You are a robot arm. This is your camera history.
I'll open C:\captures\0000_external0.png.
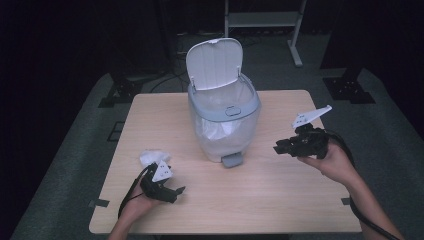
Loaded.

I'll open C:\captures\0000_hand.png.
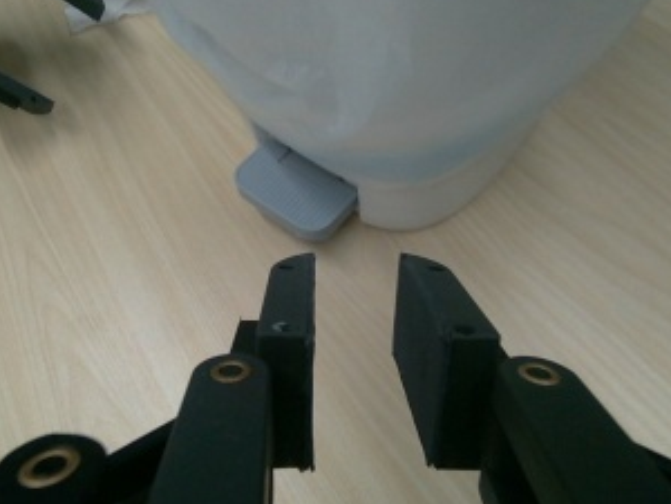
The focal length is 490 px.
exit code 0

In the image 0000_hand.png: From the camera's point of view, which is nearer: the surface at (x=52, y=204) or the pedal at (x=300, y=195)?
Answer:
It's the pedal at (x=300, y=195).
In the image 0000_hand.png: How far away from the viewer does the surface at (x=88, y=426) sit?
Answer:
About 24.2cm from the camera.
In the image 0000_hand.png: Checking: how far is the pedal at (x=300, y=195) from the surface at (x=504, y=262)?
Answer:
I'd say 11.9cm.
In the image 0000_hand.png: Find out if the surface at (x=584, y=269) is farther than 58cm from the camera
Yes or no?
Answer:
No.
